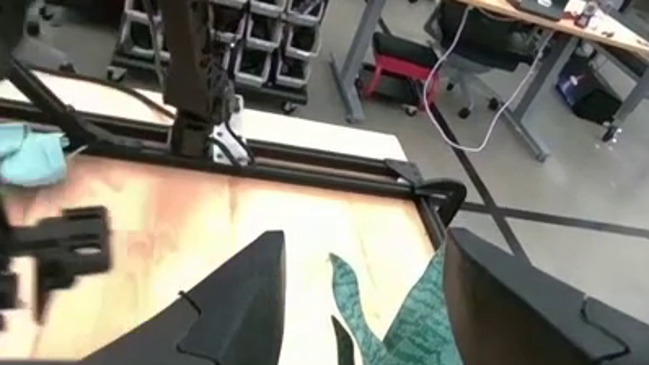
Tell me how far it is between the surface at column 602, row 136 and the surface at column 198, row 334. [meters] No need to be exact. 4.2 m
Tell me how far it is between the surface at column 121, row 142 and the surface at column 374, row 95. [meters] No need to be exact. 2.5 m
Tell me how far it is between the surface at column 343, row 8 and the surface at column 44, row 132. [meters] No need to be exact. 3.6 m
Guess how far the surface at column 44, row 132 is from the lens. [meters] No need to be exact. 0.7 m
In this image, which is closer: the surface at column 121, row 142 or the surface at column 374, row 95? the surface at column 121, row 142
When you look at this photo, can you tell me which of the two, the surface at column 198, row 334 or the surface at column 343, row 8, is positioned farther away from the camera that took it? the surface at column 343, row 8
